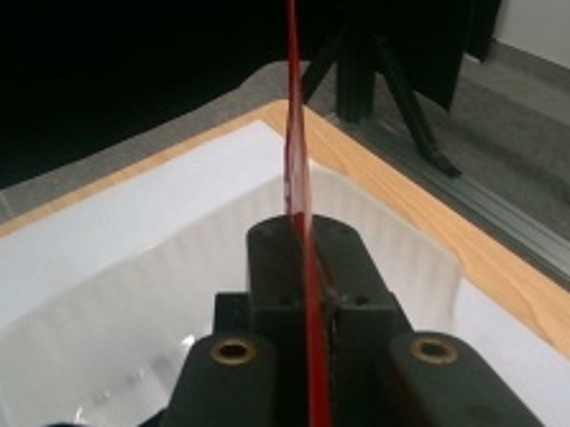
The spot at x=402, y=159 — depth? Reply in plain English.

Its depth is about 154.0 cm.

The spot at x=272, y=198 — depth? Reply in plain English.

Its depth is about 37.0 cm.

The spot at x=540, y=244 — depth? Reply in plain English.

Its depth is about 129.2 cm.

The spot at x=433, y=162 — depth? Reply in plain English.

Its depth is about 150.9 cm.

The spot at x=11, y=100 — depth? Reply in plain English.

Its depth is about 117.4 cm.

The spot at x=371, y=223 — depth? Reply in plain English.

Its depth is about 35.0 cm.

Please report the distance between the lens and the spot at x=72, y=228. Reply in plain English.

47.0 cm or so.

